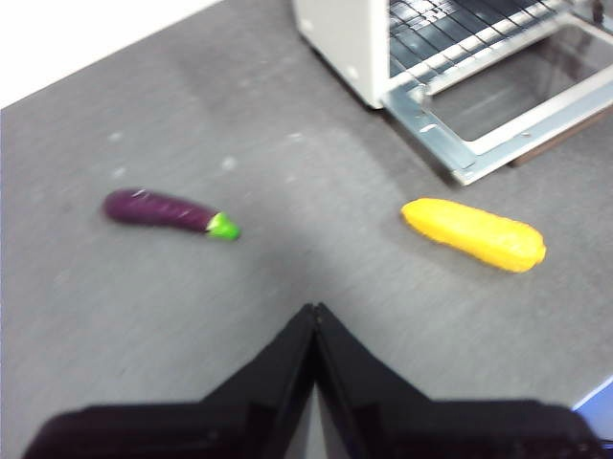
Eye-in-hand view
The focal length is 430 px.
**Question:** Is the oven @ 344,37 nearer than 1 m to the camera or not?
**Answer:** Yep

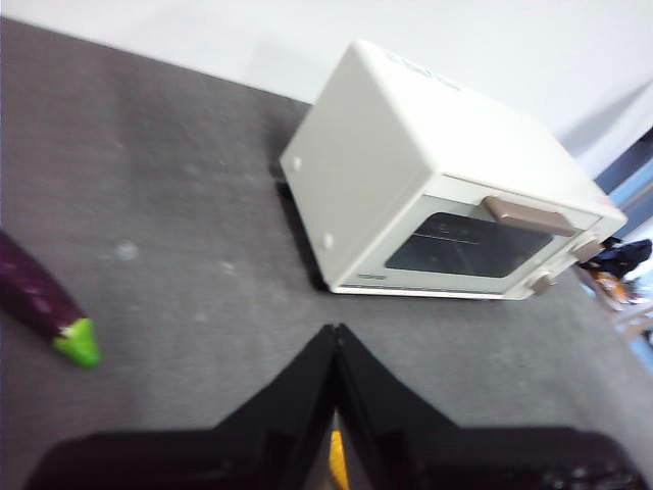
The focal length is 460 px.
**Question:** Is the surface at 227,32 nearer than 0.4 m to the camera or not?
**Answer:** Nope

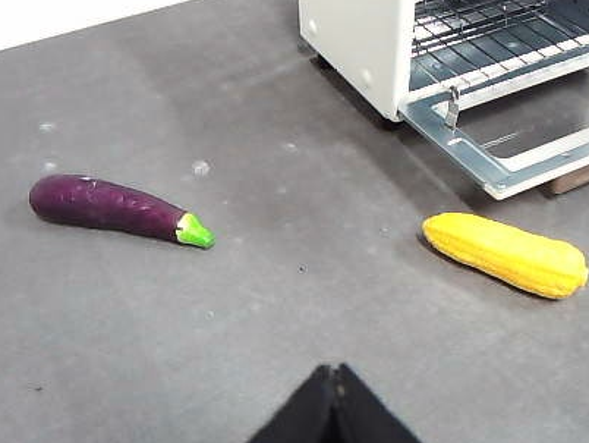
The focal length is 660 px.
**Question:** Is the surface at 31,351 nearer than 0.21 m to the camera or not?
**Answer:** Nope

